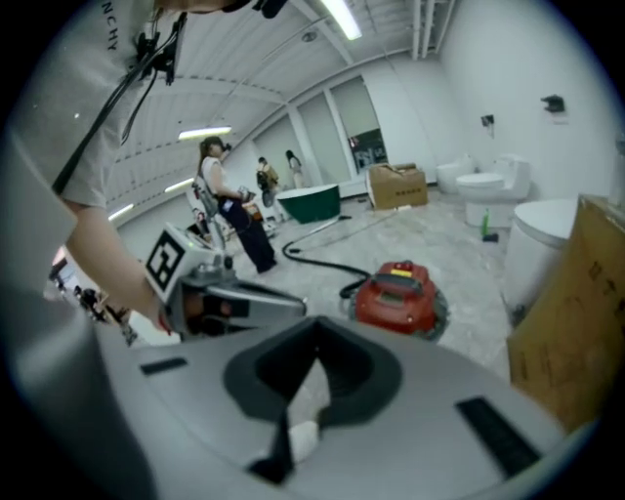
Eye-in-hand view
The direct distance between the spot at pixel (337, 170) and the vacuum cleaner at (399, 298) works out to 3.6 m.
The direct distance between the spot at pixel (411, 301) and the spot at pixel (403, 177) works out to 2.0 m.
The direct distance between the spot at pixel (343, 209) and the spot at pixel (334, 267) works out to 1.8 m.
The direct distance between the spot at pixel (251, 229) and the spot at pixel (330, 109) works out to 3.2 m.
From where the picture was taken, the vacuum cleaner at (399, 298) is about 0.3 m away.
The distance between the lens and the spot at pixel (343, 209) is 2.8 m.
Between the spot at pixel (403, 177) and the spot at pixel (337, 170), the object deeper in the scene is the spot at pixel (337, 170).
